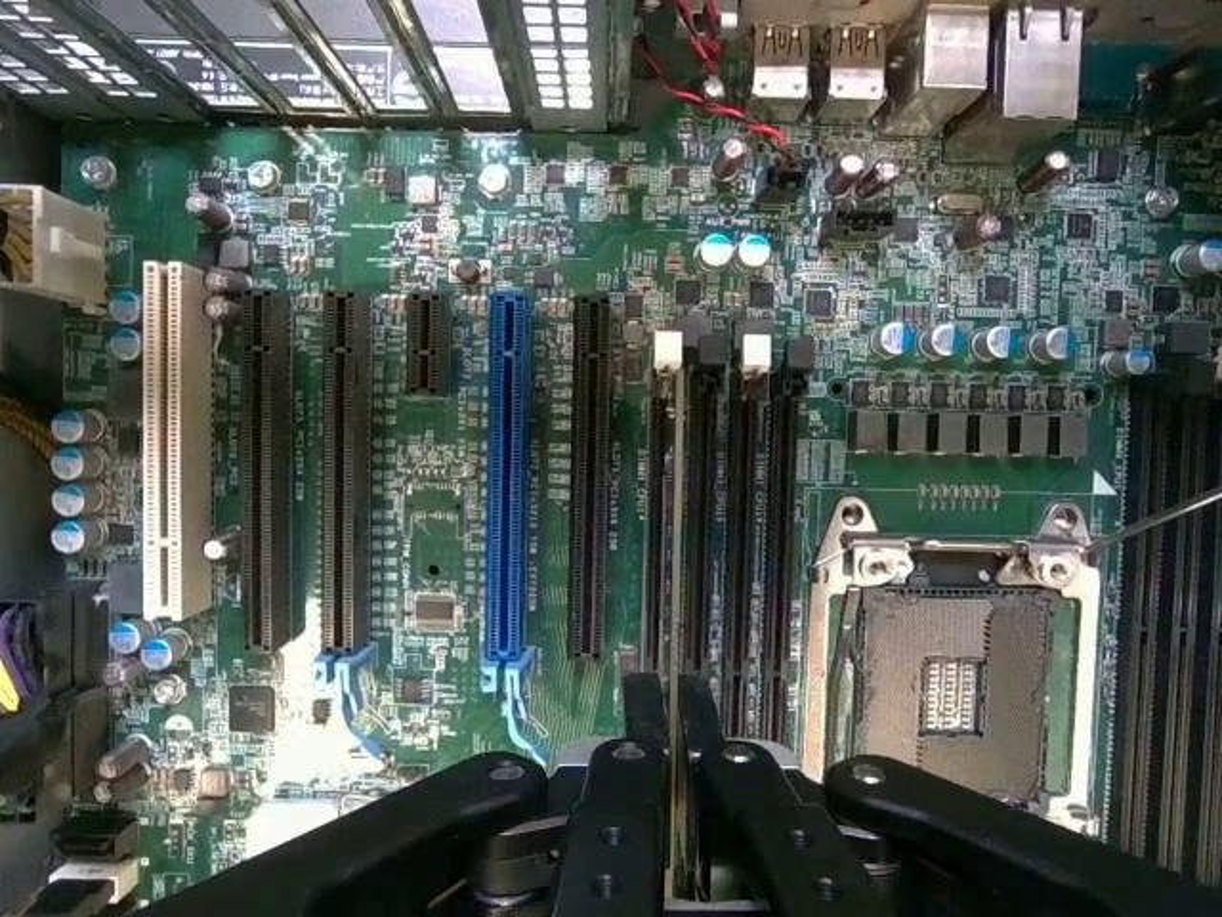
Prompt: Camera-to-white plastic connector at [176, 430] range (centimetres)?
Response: 18 centimeters

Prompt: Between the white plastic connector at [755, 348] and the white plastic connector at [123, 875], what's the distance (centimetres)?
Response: 21 centimeters

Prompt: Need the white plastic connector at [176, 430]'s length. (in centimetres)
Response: 9 centimeters

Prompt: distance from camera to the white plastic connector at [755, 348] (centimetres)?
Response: 17 centimeters

